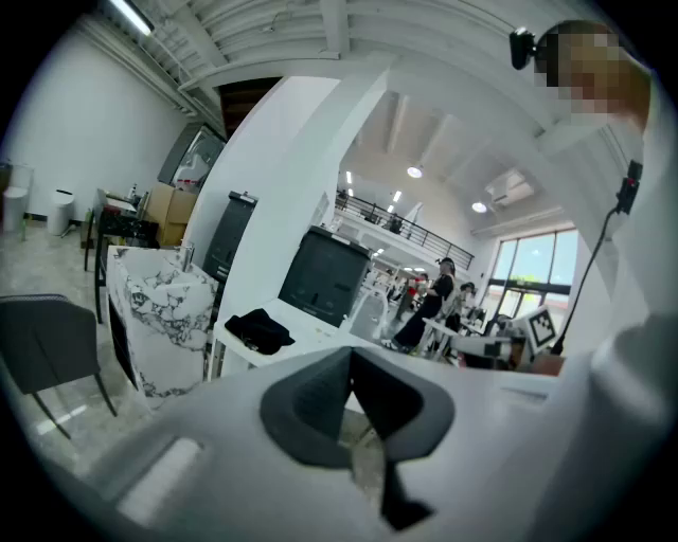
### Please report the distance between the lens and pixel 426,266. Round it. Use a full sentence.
In camera coordinates, pixel 426,266 has a depth of 18 feet.

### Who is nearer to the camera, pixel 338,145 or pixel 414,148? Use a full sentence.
Pixel 338,145 and pixel 414,148 differ in depth, and the closer of them is pixel 338,145.

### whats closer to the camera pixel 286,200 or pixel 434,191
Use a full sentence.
For pixel 286,200 versus pixel 434,191, closer to the camera is pixel 286,200.

